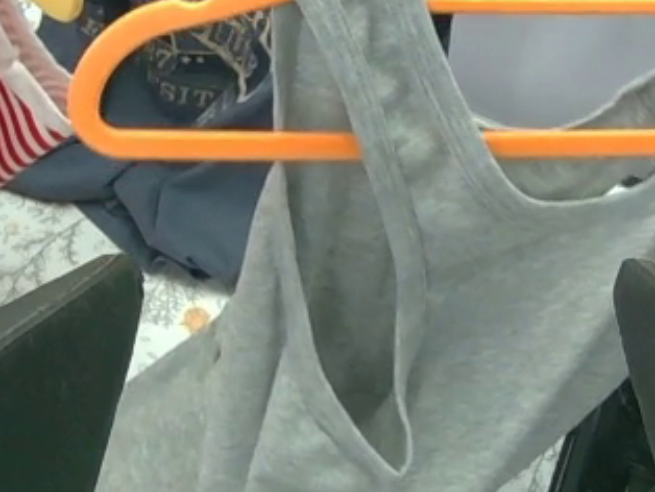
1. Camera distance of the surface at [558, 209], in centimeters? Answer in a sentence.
The surface at [558, 209] sits 35.5 centimeters from the camera.
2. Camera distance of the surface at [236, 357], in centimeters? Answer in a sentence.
The surface at [236, 357] sits 41.2 centimeters from the camera.
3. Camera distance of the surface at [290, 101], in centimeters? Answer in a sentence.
The surface at [290, 101] sits 34.0 centimeters from the camera.
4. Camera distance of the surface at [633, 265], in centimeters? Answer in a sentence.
The surface at [633, 265] sits 14.0 centimeters from the camera.
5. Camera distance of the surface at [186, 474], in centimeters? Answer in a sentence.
The surface at [186, 474] sits 52.5 centimeters from the camera.
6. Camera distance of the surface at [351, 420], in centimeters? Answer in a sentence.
The surface at [351, 420] sits 39.4 centimeters from the camera.
